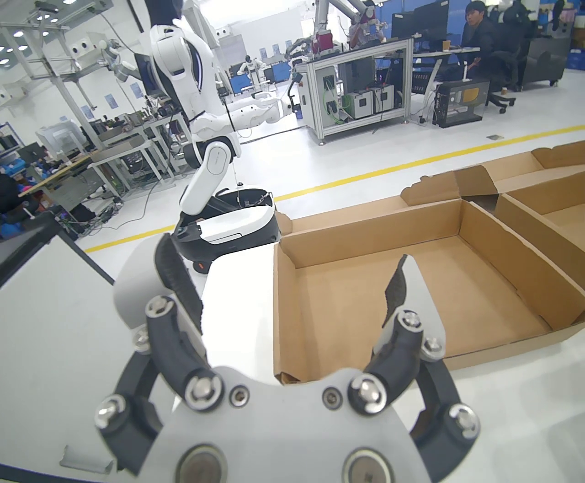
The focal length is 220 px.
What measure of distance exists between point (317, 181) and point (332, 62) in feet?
4.754

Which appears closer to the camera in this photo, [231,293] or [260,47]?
[231,293]

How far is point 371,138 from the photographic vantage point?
263.1 centimetres

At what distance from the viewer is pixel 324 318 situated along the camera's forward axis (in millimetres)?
317

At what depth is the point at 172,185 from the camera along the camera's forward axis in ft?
10.272

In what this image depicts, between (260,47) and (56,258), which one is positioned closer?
(56,258)

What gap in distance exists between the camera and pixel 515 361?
21.7 centimetres

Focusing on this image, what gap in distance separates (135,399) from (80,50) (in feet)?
18.271

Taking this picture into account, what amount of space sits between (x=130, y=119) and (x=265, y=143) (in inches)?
84.83

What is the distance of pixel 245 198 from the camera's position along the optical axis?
1.641 meters

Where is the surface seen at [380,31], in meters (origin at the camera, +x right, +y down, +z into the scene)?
(1.174, -2.614, 2.491)

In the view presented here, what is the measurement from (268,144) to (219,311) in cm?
343.5

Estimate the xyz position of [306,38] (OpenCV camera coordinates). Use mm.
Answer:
(318, -3115, 3130)

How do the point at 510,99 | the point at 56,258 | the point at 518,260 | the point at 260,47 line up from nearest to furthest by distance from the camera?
the point at 518,260 < the point at 56,258 < the point at 510,99 < the point at 260,47

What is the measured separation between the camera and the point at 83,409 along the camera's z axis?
365mm

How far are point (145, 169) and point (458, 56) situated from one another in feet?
15.224

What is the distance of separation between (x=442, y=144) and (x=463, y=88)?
2.604 feet

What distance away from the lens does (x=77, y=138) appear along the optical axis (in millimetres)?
3019

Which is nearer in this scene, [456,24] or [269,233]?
[269,233]

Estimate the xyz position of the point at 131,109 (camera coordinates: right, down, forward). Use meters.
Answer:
(-3.080, -2.703, 4.157)

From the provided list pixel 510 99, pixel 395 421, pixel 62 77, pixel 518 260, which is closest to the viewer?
pixel 395 421

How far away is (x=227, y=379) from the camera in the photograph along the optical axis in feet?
0.203

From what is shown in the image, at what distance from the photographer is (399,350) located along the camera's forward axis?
7.1 centimetres
